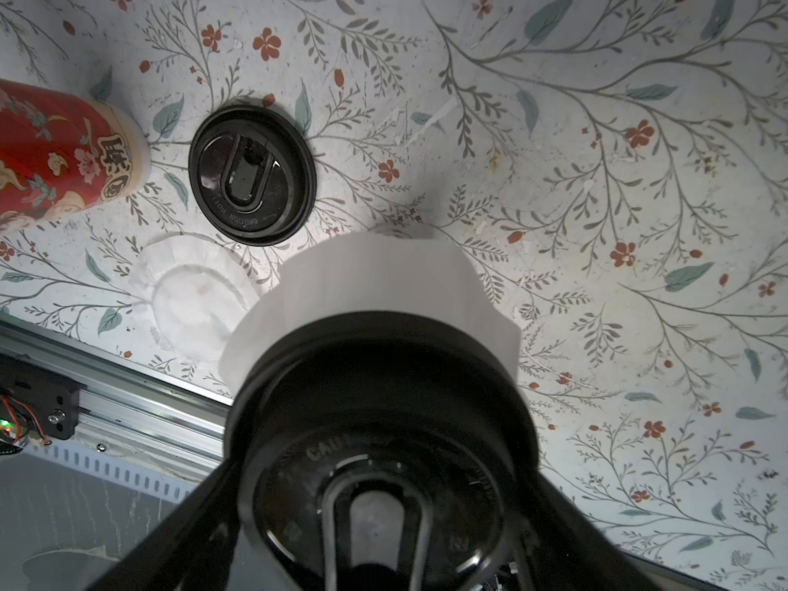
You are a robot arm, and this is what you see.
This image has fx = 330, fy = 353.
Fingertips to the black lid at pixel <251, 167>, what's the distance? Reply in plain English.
approx 196 mm

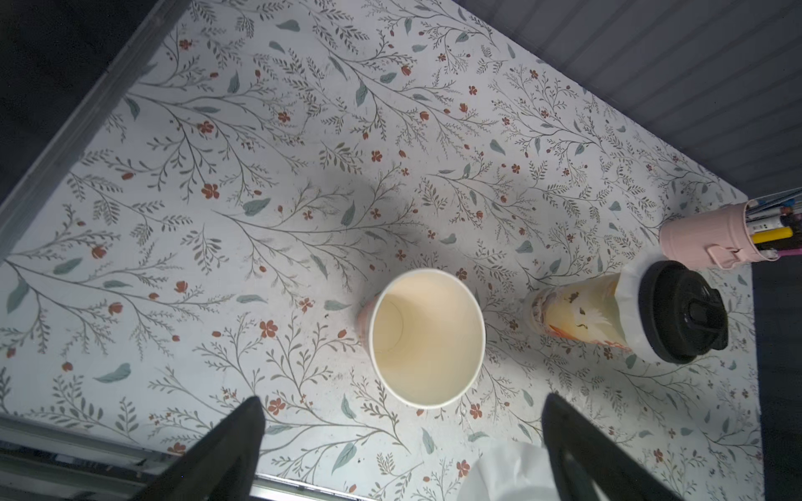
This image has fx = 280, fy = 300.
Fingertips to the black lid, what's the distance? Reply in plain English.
approx 290 mm

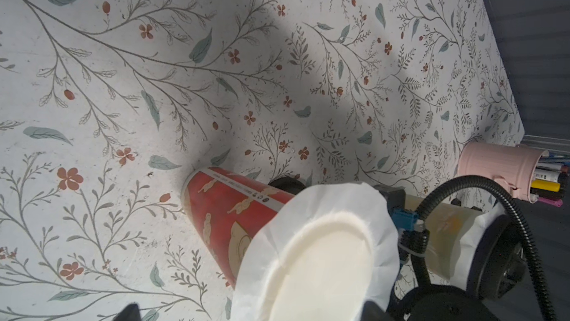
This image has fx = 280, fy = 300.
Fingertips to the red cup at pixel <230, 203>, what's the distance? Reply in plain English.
approx 110 mm

